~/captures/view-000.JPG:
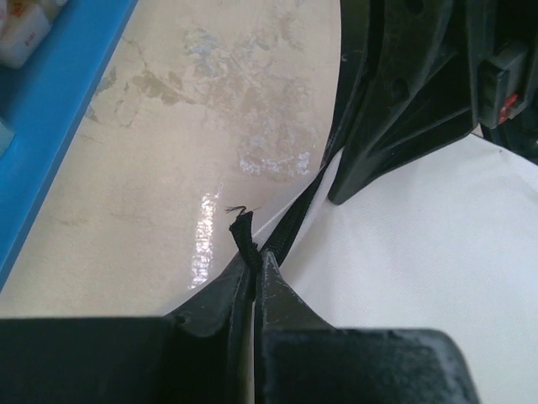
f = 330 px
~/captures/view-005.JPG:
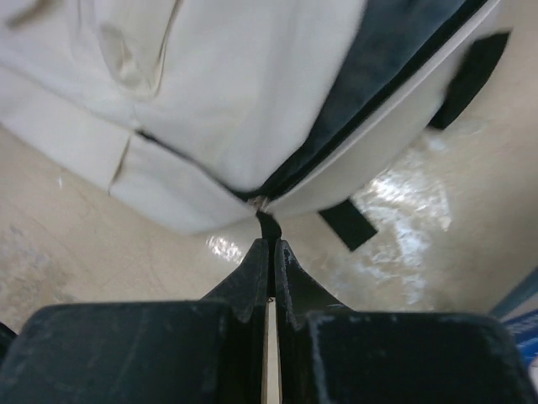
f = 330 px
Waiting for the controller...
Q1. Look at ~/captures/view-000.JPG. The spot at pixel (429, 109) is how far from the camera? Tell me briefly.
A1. 14.4 cm, roughly.

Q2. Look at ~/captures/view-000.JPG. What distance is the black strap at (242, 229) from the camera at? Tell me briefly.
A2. Somewhere near 11.6 cm.

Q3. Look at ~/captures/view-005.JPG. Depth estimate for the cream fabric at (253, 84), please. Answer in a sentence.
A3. I'd estimate 18.5 cm.

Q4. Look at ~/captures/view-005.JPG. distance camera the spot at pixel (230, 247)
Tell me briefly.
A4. About 26.0 cm from the camera.

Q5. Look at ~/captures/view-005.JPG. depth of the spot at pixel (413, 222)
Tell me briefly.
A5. Around 23.3 cm.

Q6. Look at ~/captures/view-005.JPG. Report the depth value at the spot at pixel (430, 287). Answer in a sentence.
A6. The spot at pixel (430, 287) sits about 22.9 cm away.

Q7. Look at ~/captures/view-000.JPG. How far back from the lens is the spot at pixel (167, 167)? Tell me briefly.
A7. About 32.4 cm.

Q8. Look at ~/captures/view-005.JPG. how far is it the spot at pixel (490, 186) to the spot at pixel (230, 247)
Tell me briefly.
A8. ~19.1 cm

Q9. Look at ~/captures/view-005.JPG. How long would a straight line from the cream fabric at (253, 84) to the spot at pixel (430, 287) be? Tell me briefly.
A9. Around 17.9 cm.

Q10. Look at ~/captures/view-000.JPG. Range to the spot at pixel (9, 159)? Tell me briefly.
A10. Approximately 29.4 cm.

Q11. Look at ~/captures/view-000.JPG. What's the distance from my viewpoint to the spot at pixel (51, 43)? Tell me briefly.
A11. Around 35.1 cm.

